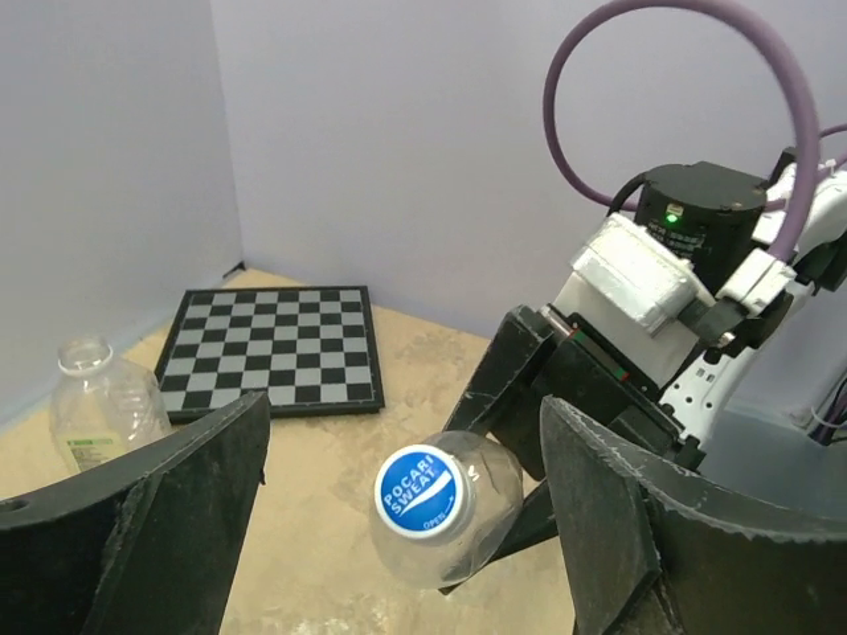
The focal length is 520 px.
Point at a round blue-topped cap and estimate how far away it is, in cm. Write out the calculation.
Position in the image: (418, 488)
Opposite edges: (420, 445), (420, 537)
Span in the image = 537 - 445 = 92 px
Actual span: about 2.8 cm
Distance = focal length * actual span / span in the image = 520 * 2.8 / 92 = 15.8 cm
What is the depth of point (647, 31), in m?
0.605
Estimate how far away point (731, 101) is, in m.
0.607
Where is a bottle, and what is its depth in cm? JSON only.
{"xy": [447, 492], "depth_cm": 15.9}
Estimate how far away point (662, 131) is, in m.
0.651
